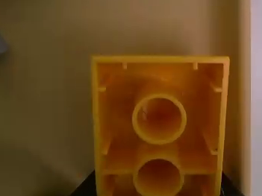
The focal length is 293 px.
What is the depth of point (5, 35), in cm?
9.0
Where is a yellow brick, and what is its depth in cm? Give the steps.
Position in the image: (159, 153)
Edge pixels: (95, 155), (222, 155)
Apparent size = 222 − 95 = 127 px
Physical size ≈ 3.2 cm
Depth = focal length × physical size ÷ apparent size = 293 × 3.2 ÷ 127 = 7.4 cm
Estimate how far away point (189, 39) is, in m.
0.093
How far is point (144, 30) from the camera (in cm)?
9.2
